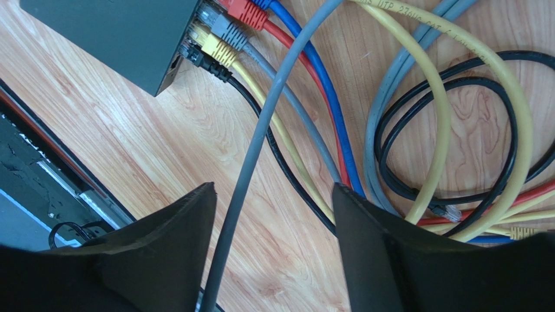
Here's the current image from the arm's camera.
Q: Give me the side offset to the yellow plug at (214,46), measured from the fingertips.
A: left 3.8 cm
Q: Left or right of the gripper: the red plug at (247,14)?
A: left
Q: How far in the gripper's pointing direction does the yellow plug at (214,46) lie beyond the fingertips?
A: 8.7 cm
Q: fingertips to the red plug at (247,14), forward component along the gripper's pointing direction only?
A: 8.7 cm
